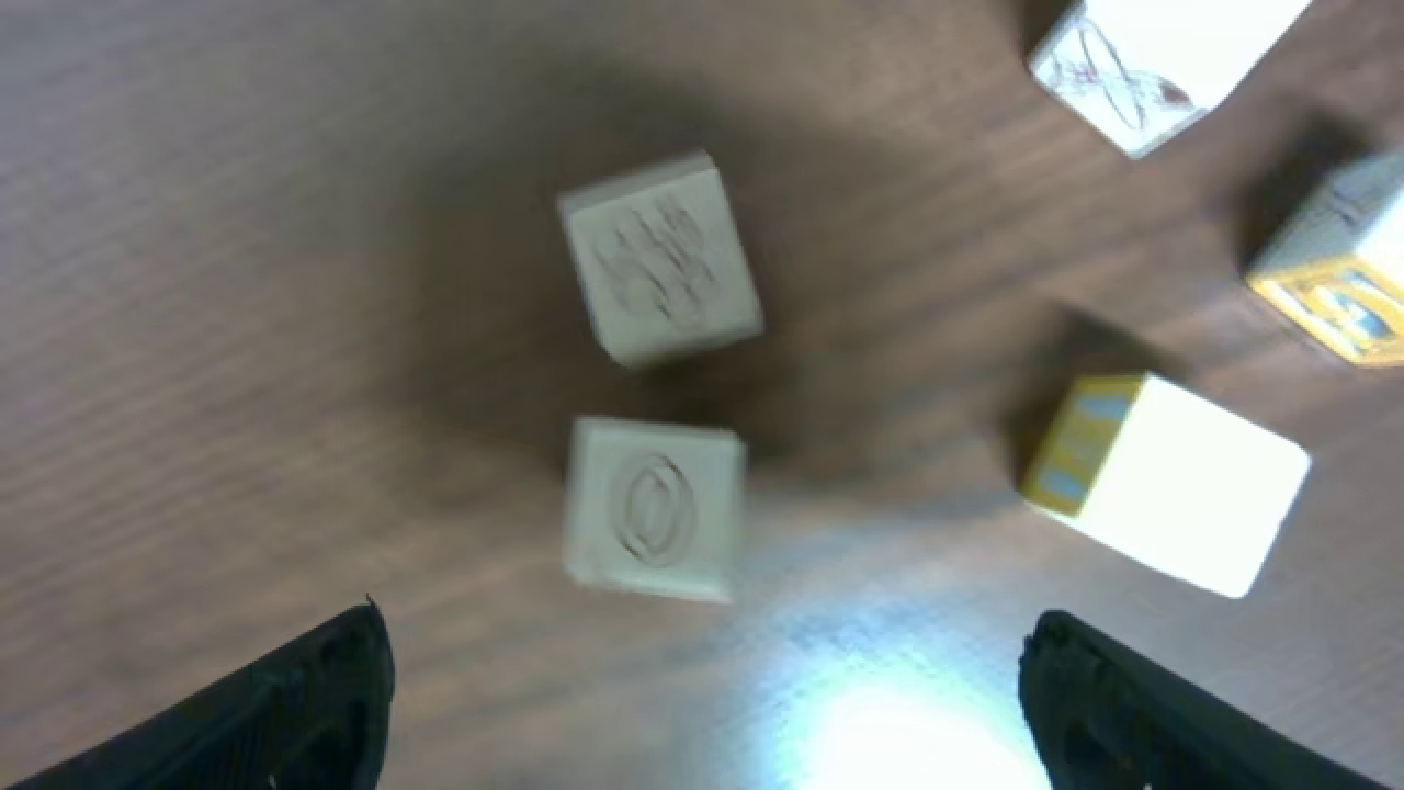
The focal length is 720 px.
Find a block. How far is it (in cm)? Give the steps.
Position in the image: (1163, 475)
Edges: (1127, 553), (1204, 400)
Span in pixels = √((1204 - 1127)² + (553 - 400)²) = 171 px
Actual span ≈ 3.1 cm
Depth = focal length × actual span / span in pixels = 720 × 3.1 / 171 = 13.1 cm
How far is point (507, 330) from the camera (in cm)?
16.7
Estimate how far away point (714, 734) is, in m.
0.162
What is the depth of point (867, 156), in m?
0.164
